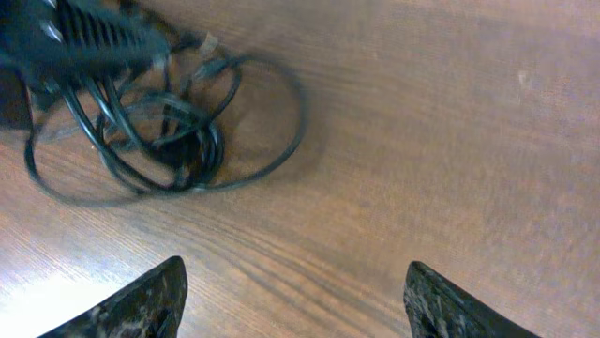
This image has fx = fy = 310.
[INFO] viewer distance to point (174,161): 26.9cm
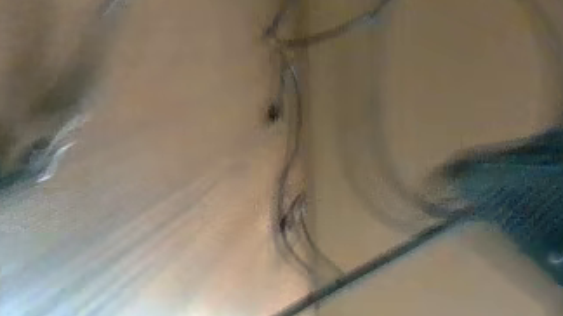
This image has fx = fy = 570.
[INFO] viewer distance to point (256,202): 62.1cm
